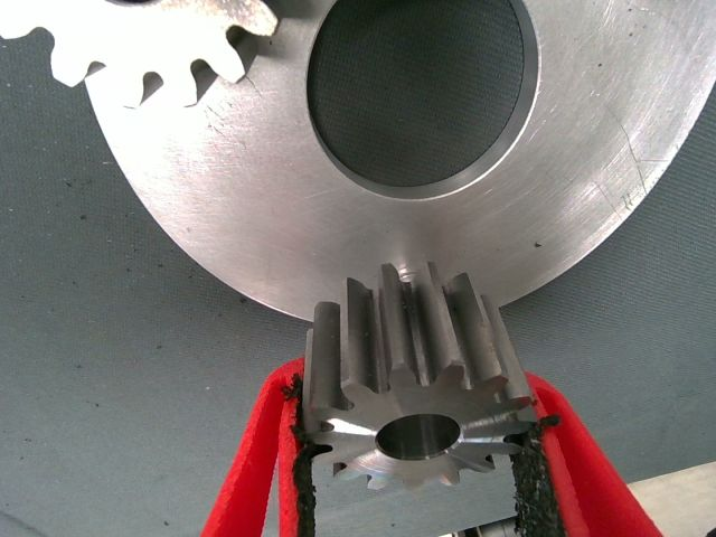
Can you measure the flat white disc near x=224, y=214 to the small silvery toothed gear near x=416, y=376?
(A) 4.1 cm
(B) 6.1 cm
B
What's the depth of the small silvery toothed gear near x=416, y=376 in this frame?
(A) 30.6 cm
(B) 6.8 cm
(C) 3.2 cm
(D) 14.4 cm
B
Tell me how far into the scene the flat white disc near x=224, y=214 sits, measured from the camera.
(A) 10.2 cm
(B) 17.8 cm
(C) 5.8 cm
A
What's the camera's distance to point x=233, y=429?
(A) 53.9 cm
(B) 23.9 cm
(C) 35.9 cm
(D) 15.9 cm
D
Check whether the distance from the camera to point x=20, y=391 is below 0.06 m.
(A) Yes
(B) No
B
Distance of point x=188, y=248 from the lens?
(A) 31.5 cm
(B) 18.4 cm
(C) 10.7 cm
C
